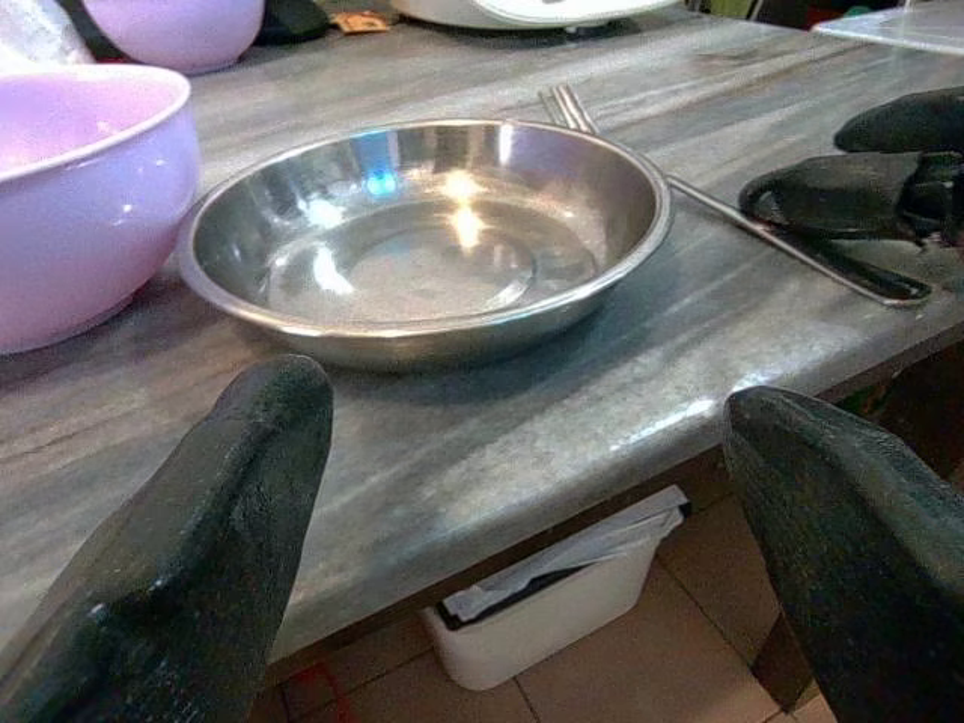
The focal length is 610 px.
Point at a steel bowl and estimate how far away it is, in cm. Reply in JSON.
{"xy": [446, 241], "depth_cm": 23.0}
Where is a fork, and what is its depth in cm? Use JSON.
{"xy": [889, 286], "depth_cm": 19.6}
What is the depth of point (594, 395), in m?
0.166
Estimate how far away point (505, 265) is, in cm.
21.8
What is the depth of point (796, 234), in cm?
22.4
